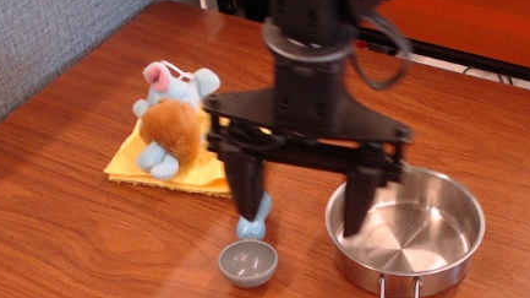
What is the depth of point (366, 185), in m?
0.363
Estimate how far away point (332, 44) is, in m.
0.314
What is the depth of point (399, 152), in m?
0.360
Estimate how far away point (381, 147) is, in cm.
36.0
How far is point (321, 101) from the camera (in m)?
0.334
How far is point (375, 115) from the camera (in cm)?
35.8
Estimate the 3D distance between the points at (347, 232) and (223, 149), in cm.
7.9
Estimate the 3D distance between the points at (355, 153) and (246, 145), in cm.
5.4
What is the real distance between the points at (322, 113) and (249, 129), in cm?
5.0
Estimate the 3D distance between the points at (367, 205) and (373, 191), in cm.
1.0
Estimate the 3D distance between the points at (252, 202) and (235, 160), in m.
0.035
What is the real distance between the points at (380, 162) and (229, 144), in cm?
7.3
